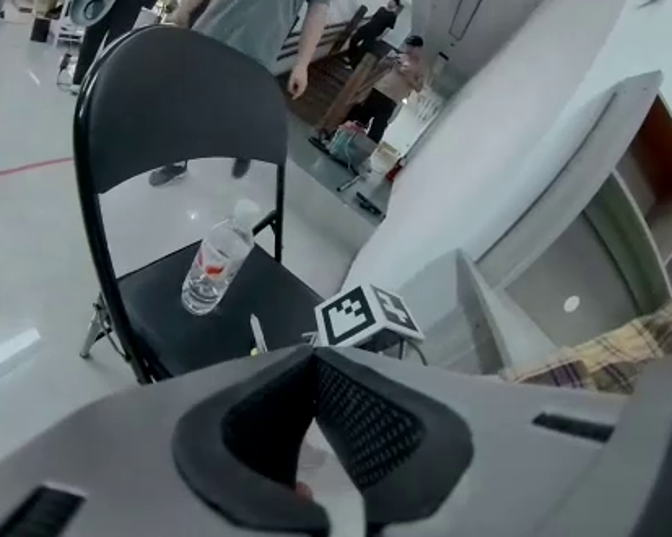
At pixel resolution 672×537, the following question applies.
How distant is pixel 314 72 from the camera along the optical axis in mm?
3517

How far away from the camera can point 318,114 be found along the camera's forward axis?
127.41 inches

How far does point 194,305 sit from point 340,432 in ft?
1.258

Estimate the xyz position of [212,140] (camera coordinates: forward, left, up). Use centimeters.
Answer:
(31.9, 19.2, 19.6)

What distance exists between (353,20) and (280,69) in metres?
1.924

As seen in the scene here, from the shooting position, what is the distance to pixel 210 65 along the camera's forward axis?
0.813 ft

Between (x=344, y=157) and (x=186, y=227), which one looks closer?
(x=186, y=227)

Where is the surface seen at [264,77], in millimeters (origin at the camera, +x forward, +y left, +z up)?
(358, 130, 353)

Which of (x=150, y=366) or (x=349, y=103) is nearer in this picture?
(x=150, y=366)

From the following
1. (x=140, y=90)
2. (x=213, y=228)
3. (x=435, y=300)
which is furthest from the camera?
(x=435, y=300)

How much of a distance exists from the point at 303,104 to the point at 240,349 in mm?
3932

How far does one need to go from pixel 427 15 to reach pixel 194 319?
15.120 ft

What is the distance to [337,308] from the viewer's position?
0.267m

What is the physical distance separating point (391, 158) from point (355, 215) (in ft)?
8.034

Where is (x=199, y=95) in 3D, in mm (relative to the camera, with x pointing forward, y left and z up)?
(255, 188, 236)

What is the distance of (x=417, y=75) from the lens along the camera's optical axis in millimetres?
2792

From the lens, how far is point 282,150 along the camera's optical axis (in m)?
0.504

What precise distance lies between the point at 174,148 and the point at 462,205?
0.696m

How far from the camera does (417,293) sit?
642 mm

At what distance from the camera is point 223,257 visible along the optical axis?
325 millimetres

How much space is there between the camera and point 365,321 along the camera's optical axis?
9.46 inches

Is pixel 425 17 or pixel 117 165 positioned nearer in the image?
pixel 117 165

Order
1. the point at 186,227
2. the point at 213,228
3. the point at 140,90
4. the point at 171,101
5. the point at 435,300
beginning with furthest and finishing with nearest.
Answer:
1. the point at 186,227
2. the point at 435,300
3. the point at 213,228
4. the point at 171,101
5. the point at 140,90
